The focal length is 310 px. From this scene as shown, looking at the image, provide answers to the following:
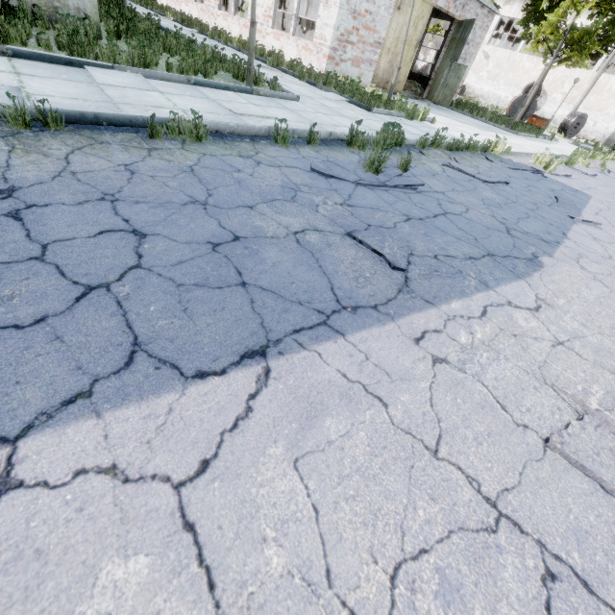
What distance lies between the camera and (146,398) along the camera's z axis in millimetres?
1462

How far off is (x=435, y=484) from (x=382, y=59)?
20.5 m

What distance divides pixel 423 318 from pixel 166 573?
216cm

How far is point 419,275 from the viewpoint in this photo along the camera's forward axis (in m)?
2.96

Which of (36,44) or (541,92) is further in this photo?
(541,92)

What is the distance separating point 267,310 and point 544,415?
76.3 inches

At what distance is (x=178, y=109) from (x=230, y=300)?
188 inches

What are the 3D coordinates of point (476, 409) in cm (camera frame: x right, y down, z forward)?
(104, 63, 190)

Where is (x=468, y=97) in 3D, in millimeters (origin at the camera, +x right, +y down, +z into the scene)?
(18631, -24304, 35594)

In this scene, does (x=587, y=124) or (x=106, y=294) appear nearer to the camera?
(x=106, y=294)

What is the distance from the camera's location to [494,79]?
3688 centimetres

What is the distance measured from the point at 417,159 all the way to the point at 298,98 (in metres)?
4.02

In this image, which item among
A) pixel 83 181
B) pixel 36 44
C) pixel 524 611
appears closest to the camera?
pixel 524 611

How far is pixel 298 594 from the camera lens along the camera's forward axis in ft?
3.55

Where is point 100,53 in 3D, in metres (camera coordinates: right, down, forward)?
(-4.09, -5.01, 6.07)

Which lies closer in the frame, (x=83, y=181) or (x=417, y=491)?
(x=417, y=491)

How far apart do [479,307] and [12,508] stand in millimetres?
3184

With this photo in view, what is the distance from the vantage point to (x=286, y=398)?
1.64 meters

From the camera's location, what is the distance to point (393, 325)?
2309mm

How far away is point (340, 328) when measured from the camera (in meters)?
2.15

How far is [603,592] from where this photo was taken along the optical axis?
1.32 meters

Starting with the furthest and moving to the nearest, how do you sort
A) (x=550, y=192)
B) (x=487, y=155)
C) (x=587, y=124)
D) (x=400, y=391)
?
(x=587, y=124)
(x=487, y=155)
(x=550, y=192)
(x=400, y=391)

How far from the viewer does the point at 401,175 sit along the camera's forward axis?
5414 millimetres
